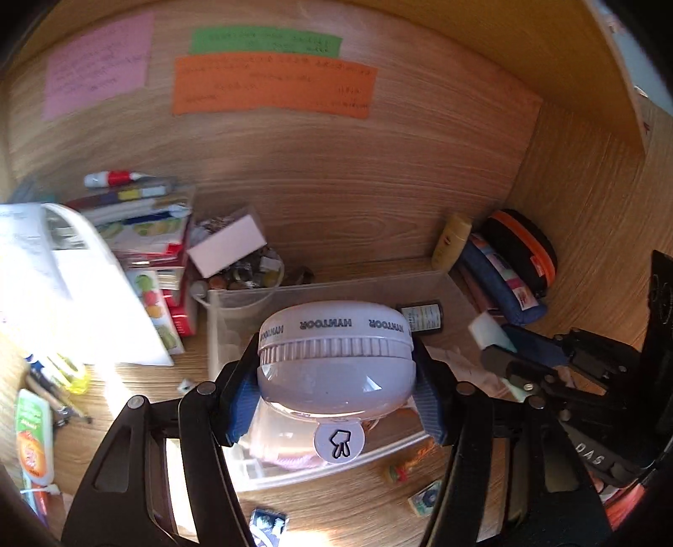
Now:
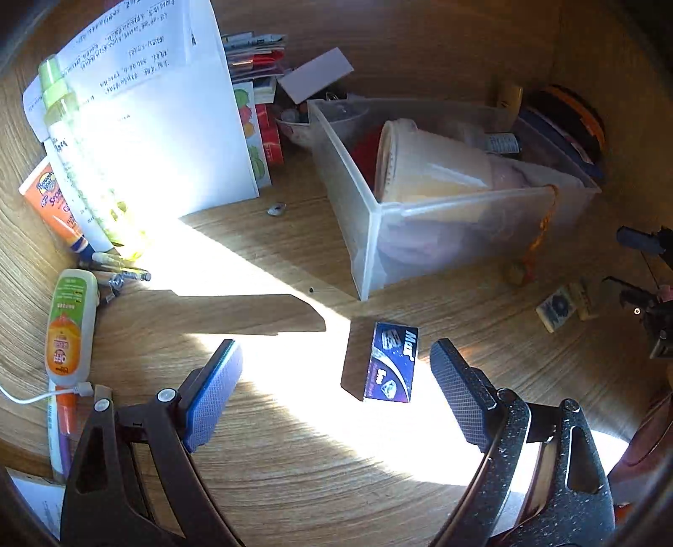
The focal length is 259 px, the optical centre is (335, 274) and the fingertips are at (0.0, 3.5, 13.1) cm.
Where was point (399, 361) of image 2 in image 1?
[270, 535]
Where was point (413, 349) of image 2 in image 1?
[281, 530]
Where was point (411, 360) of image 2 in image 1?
[278, 537]
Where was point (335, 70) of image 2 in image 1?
[245, 246]
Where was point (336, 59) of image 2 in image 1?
[246, 234]
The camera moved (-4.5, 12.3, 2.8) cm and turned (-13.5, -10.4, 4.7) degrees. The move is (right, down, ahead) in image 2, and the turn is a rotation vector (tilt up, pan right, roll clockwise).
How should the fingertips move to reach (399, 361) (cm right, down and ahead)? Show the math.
Match in image 1: (270, 535)
Lens distortion: too large to triangulate
Depth ≈ 13.9 cm
Right of the camera ≈ 3.6 cm
Down from the camera ≈ 5.0 cm
Offset = (right, down, depth) − fingertips = (3.6, 5.0, 13.9) − (0.0, 3.5, 13.1) = (3.6, 1.5, 0.8) cm
Between the fingers? maybe
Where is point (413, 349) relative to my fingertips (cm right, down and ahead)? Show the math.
Match in image 1: (281, 530)
Lens distortion: too large to triangulate
Depth ≈ 14.2 cm
Right of the camera ≈ 4.5 cm
Down from the camera ≈ 4.4 cm
Offset = (right, down, depth) − fingertips = (4.5, 4.4, 14.2) − (0.0, 3.5, 13.1) = (4.5, 0.9, 1.1) cm
Between the fingers? maybe
